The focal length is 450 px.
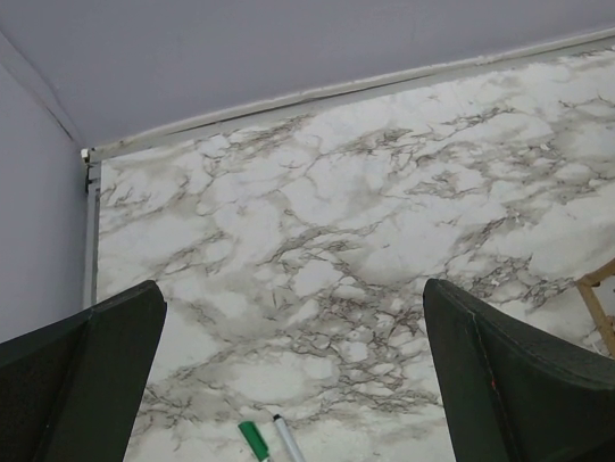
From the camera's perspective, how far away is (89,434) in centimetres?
10.1

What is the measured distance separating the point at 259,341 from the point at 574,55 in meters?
0.595

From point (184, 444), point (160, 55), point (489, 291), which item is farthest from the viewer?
point (160, 55)

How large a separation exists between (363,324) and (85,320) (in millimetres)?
408

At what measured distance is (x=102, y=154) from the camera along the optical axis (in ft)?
2.173

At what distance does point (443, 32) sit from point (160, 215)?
1.516 feet

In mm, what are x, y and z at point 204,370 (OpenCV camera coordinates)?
(-113, 152, 485)

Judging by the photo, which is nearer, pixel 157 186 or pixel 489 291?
pixel 489 291

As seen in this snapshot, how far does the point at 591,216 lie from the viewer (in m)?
0.514

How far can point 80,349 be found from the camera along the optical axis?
3.83 inches

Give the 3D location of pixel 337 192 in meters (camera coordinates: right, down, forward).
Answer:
(0.038, -0.049, 0.571)

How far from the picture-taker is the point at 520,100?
23.85 inches

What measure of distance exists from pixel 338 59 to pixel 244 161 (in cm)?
19.4

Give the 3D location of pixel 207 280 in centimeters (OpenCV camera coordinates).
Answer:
(-12.0, 5.9, 53.5)

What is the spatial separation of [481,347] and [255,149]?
551 mm

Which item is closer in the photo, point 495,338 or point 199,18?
point 495,338

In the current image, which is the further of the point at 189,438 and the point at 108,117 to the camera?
the point at 108,117

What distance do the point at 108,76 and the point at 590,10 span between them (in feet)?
2.227

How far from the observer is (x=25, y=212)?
20.09 inches

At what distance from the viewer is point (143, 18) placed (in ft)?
1.743

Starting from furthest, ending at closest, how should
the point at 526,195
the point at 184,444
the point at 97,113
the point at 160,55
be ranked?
the point at 97,113 > the point at 160,55 > the point at 526,195 > the point at 184,444

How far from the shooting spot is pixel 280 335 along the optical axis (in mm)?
493

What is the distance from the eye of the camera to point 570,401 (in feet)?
0.213
